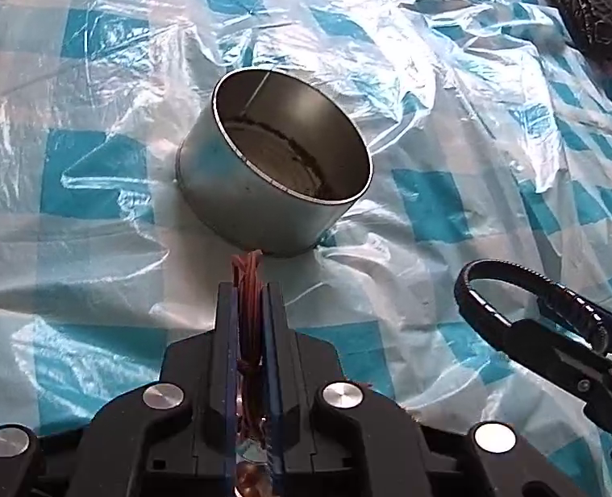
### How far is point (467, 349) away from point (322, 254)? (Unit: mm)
107

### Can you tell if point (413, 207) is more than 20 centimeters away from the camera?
Yes.

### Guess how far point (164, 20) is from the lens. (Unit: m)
0.315

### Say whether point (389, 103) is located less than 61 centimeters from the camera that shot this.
Yes.

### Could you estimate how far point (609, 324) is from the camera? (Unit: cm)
22.2

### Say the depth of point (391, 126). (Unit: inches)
14.3

